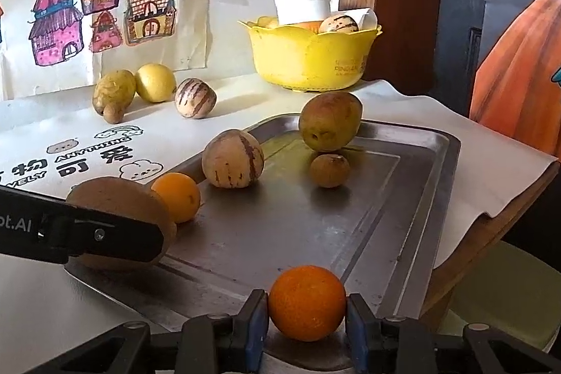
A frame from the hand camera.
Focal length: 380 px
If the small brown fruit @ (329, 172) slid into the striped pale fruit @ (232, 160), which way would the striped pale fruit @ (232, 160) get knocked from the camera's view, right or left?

left

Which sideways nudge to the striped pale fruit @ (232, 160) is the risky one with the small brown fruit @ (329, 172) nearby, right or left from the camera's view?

right

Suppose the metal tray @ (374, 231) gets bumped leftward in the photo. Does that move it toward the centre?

yes

